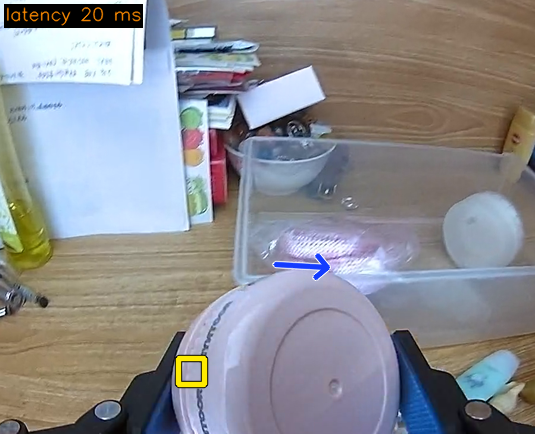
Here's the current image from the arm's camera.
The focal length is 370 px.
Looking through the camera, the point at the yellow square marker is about 0.073 m away.
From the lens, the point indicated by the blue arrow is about 0.186 m away.
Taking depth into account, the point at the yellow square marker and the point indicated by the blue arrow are 0.122 m apart.
